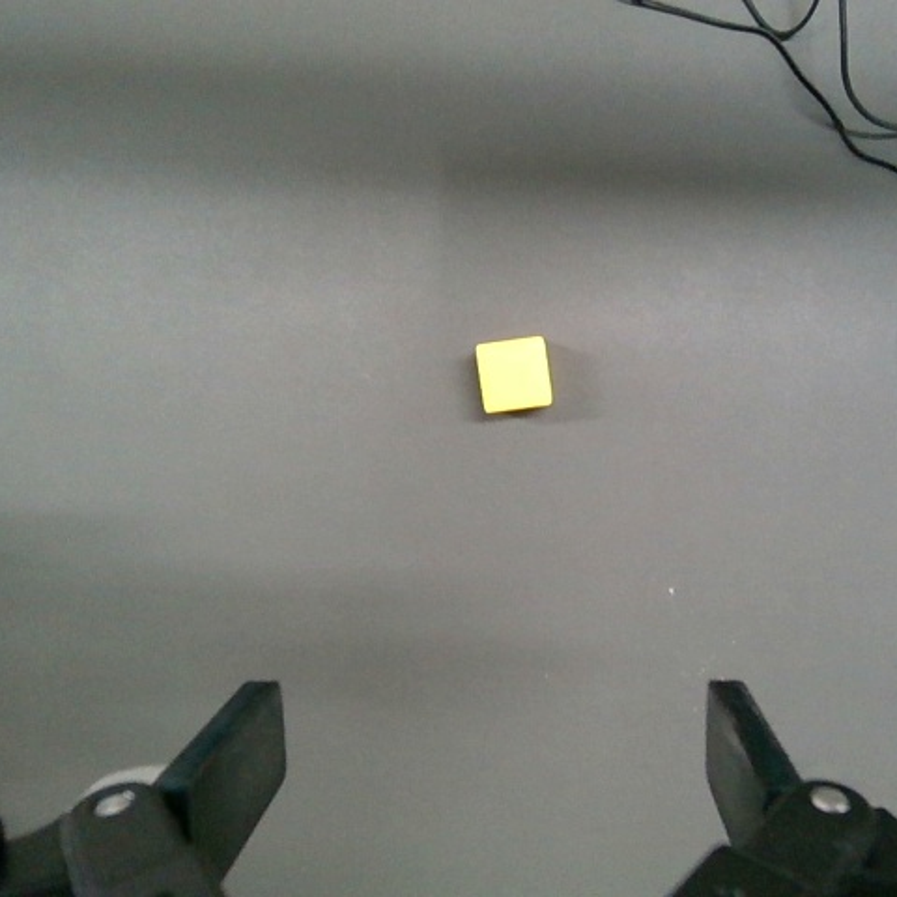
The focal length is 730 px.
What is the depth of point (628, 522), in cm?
58.2
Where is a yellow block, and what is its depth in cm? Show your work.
Location: (512, 365)
Edge pixels: (479, 380), (549, 370)
Apparent size = sqrt((549 - 479)^2 + (380 - 370)^2) = 71 px
Actual size: about 5.2 cm
Distance from the camera = focal length * actual size / apparent size = 730 * 5.2 / 71 = 53.5 cm
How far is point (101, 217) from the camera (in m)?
0.57
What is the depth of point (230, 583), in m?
0.60
